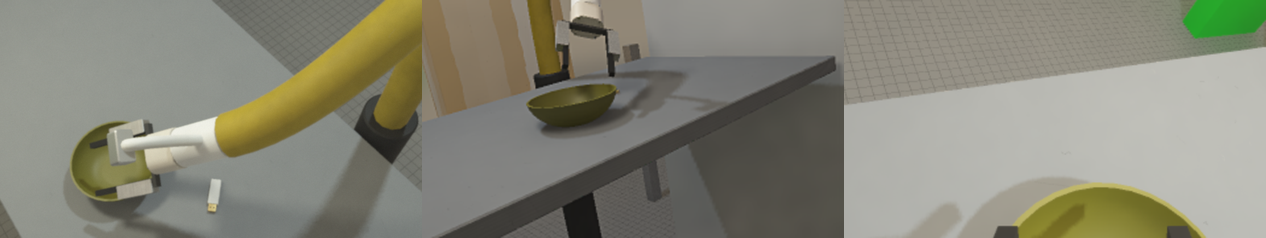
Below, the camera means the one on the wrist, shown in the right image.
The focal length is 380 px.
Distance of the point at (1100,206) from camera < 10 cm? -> No.
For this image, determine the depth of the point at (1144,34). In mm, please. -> 1942 mm.
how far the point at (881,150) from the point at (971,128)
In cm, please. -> 5.3 cm.
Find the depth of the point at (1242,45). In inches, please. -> 85.6 in.
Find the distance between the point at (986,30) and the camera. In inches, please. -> 64.1 in.
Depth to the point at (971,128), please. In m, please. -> 0.263 m.
